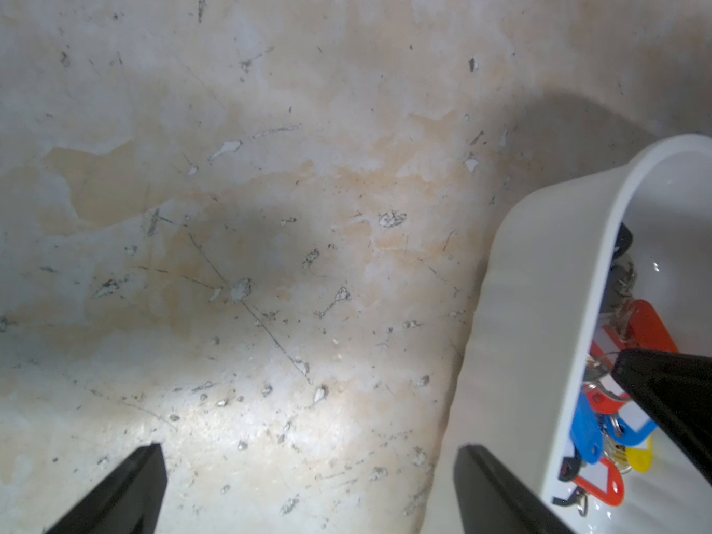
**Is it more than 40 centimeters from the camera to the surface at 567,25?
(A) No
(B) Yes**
A

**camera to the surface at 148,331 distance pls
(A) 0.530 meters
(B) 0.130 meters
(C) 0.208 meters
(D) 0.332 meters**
B

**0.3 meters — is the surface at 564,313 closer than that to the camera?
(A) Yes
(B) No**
A

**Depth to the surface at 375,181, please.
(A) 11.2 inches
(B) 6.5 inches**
B

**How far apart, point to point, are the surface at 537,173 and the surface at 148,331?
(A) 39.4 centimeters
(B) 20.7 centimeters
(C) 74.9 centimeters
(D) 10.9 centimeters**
B

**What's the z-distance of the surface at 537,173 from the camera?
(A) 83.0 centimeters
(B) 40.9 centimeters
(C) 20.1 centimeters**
C

